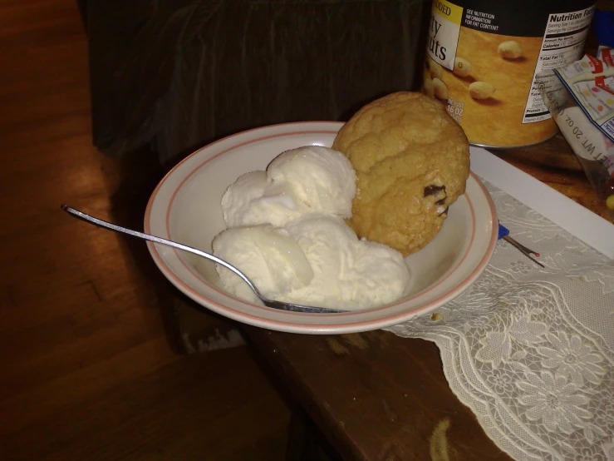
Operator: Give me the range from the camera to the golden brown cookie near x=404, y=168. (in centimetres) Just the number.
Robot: 43
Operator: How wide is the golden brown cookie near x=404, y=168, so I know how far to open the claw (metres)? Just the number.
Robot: 0.09
